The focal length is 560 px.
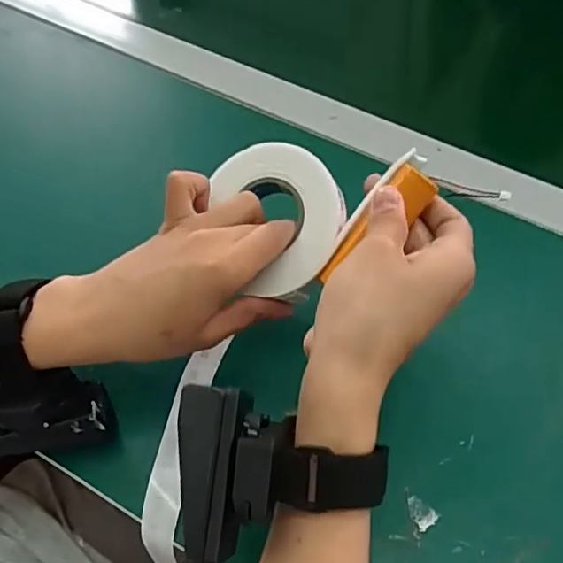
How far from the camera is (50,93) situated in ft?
1.72

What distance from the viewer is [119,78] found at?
0.51m

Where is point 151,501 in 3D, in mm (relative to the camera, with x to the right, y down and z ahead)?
(-71, 122, 293)

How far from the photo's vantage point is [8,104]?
0.52 m

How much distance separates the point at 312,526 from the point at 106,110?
0.42 metres

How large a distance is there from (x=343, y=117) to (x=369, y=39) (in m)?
0.65

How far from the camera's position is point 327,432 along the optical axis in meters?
0.22

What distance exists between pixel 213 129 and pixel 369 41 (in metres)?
0.65

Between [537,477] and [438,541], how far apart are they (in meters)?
0.07

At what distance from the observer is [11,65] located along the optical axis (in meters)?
0.52

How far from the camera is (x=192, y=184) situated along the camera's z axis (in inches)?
11.99

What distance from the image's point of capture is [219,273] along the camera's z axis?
274 millimetres

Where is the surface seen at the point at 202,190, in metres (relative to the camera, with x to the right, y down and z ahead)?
(-0.043, -0.046, 0.313)

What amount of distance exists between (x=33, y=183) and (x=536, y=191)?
42.5 centimetres

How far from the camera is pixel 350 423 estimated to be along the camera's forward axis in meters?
0.22

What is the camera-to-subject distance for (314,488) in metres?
0.22

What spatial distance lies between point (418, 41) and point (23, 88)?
69.8 centimetres

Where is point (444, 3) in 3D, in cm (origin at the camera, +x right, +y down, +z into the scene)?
(23.3, -38.8, 87.7)
